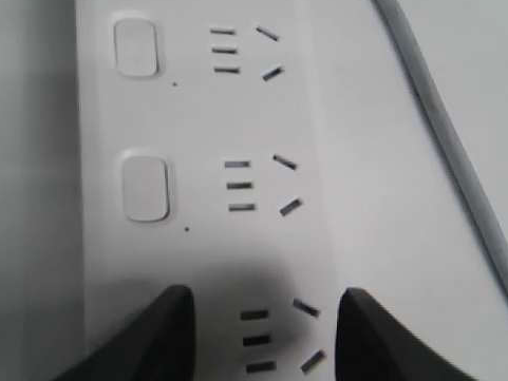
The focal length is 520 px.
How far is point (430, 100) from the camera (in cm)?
20.4
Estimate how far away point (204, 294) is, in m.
0.128
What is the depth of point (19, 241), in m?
0.147
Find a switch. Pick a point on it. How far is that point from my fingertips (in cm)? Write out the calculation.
Where the fingertips would meet: at (265, 352), depth ≈ 12.0 cm
Switch: at (134, 33), depth ≈ 14.0 cm
Forward = object depth − fingertip depth = 14.0 − 12.0 = 2.0 cm
Right of the fingertips ≈ -3.5 cm
Down from the fingertips ≈ -8.0 cm
Total distance = √(forward² + right² + down²) = √(2.0² + (-3.5)² + (-8.0)²) = 9.0 cm
